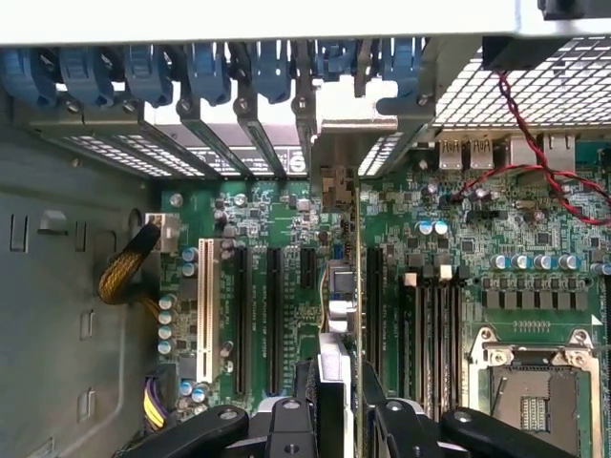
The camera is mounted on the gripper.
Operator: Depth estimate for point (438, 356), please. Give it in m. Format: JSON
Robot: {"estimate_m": 0.23}
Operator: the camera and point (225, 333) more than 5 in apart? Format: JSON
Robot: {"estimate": true}
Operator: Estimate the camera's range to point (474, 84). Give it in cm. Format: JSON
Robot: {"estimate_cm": 15}
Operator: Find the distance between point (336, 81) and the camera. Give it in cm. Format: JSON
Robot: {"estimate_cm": 13}
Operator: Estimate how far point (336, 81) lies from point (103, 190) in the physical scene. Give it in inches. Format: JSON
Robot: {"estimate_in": 5}
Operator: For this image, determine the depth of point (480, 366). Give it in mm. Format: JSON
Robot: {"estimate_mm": 226}
